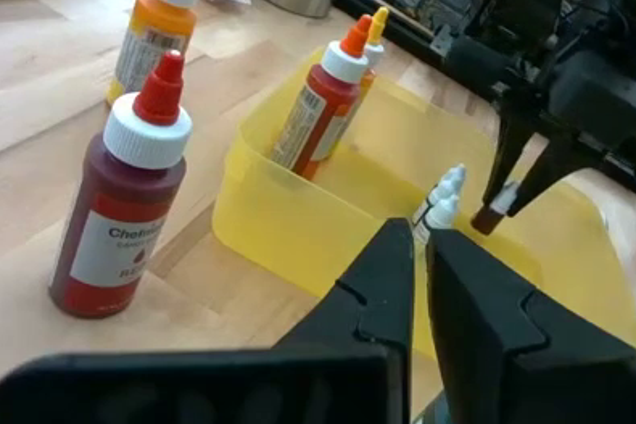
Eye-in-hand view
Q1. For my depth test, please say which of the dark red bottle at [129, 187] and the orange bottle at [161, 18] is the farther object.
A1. orange bottle

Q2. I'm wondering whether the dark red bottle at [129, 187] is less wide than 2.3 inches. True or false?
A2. true

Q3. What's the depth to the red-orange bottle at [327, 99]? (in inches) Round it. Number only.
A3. 13

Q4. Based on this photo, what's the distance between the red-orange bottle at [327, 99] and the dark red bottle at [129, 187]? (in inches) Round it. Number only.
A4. 7

